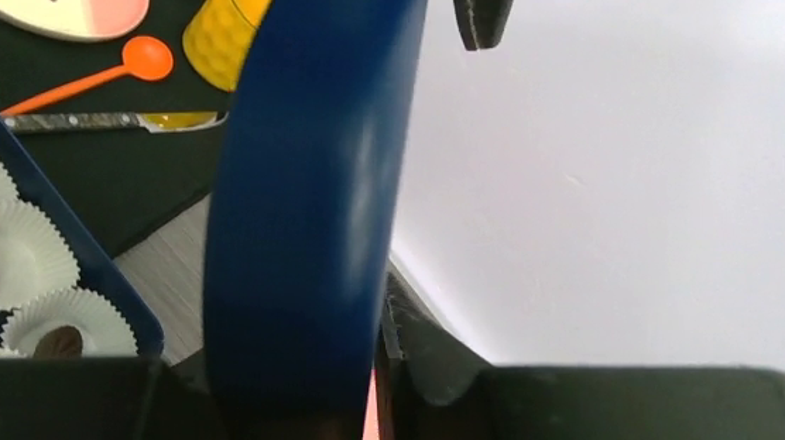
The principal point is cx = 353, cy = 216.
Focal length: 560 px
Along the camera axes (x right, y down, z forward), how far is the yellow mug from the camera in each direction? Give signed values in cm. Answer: -12.5, -16.5, 50.9
